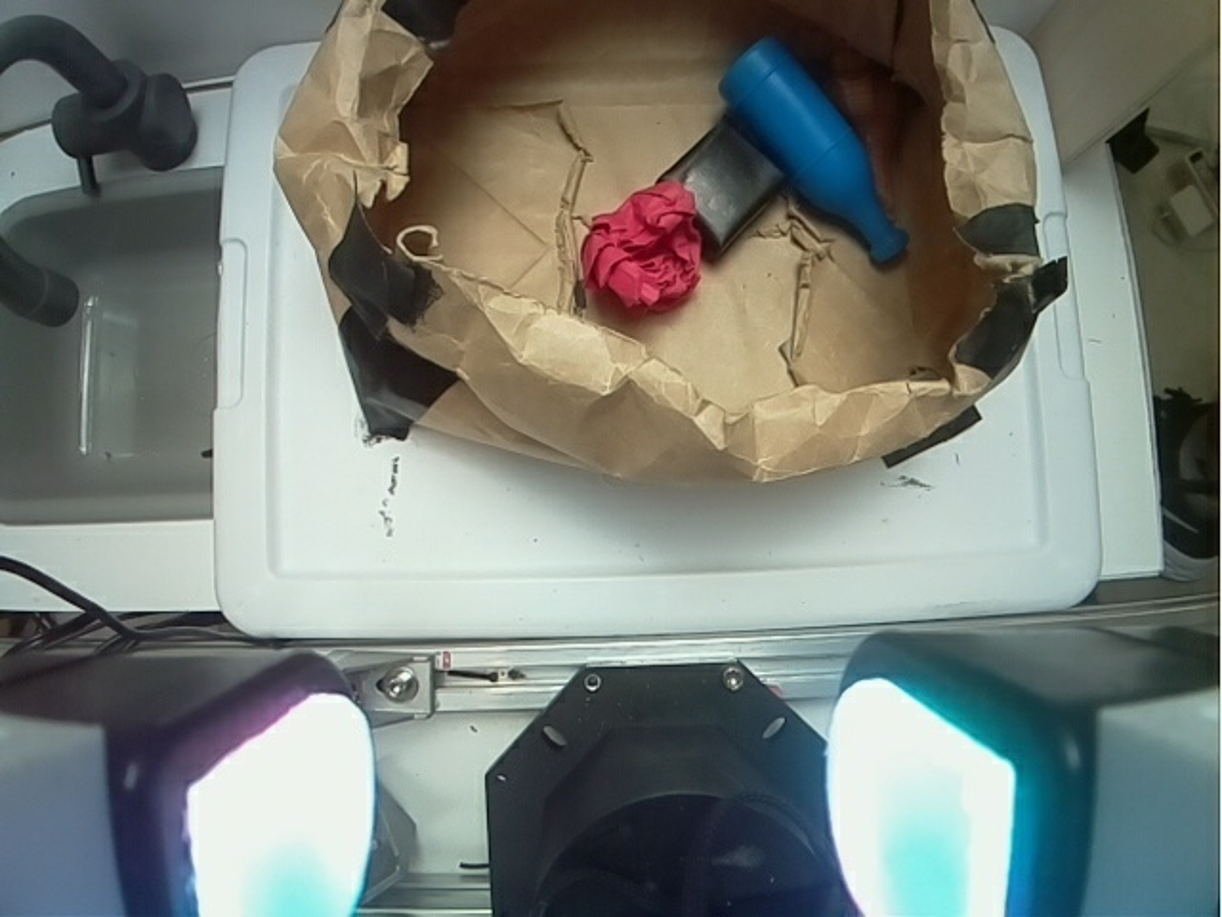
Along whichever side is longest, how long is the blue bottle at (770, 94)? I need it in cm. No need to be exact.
11 centimetres
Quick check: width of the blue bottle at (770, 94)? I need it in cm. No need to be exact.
3 centimetres
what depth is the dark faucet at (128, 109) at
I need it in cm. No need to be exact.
27 centimetres
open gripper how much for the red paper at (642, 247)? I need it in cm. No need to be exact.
5 centimetres
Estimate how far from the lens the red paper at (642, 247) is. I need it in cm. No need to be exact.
26 centimetres
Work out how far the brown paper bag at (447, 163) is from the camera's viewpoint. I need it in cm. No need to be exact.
30 centimetres
